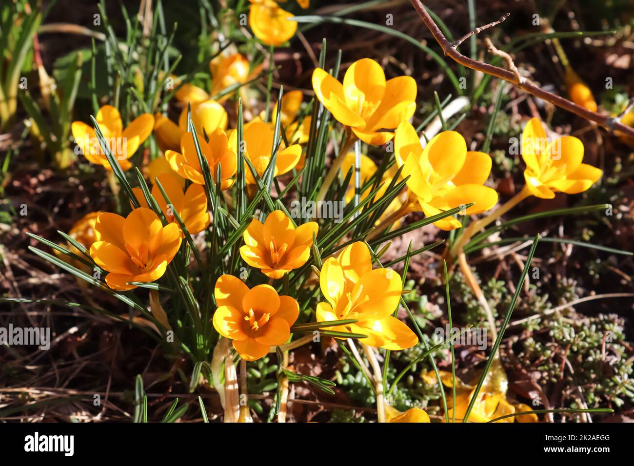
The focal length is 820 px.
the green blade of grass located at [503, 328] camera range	35.1 centimetres
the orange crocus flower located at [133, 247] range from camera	33.4 centimetres
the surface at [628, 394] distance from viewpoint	41.5 centimetres
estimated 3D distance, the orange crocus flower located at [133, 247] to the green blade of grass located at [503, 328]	15.8 centimetres
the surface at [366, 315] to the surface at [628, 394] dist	16.9 centimetres
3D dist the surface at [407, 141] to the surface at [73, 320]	21.2 centimetres
